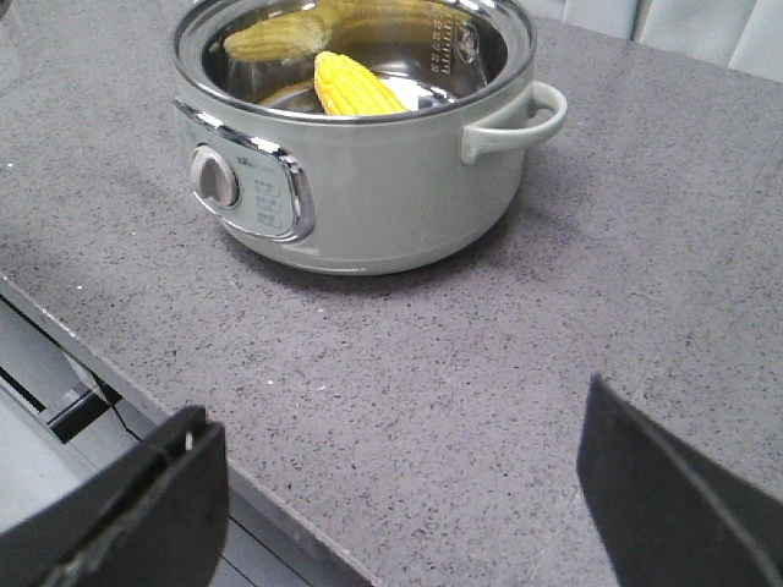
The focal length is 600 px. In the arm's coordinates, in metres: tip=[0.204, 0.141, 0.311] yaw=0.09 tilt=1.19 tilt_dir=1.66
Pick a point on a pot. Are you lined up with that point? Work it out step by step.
Pot: pixel (327, 195)
Going straight down, the gripper lands: below the picture
Error right in the picture ≈ -0.040 m
Error up in the picture ≈ 0.226 m
Picture right, in the arm's axes = (cos(yaw), sin(yaw)) = (cos(0.09), sin(0.09)) = (0.996, 0.090)
Picture up, in the arm's axes = (-sin(yaw), cos(yaw)) = (-0.090, 0.996)
Move = error right × picture right + error up × picture up = -0.040 × (0.996, 0.090) + 0.226 × (-0.090, 0.996) = (-0.060, 0.221) m
New position = tip + move = (0.204, 0.141) + (-0.060, 0.221) = (0.144, 0.362) m
Distance to move = √((-0.060)² + 0.221²) = 0.229 m
Lined up (within 0.02 m)? 0.229 ≥ 0.02, so no
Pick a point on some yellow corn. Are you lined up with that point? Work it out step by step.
Yellow corn: pixel (349, 91)
Going straight down, the gripper lands: below the picture
Error right in the picture ≈ -0.031 m
Error up in the picture ≈ 0.340 m
Picture right, in the arm's axes = (cos(yaw), sin(yaw)) = (cos(0.09), sin(0.09)) = (0.996, 0.090)
Picture up, in the arm's axes = (-sin(yaw), cos(yaw)) = (-0.090, 0.996)
Move = error right × picture right + error up × picture up = -0.031 × (0.996, 0.090) + 0.340 × (-0.090, 0.996) = (-0.061, 0.336) m
New position = tip + move = (0.204, 0.141) + (-0.061, 0.336) = (0.143, 0.477) m
Distance to move = √((-0.061)² + 0.336²) = 0.341 m
Lined up (within 0.02 m)? 0.341 ≥ 0.02, so no
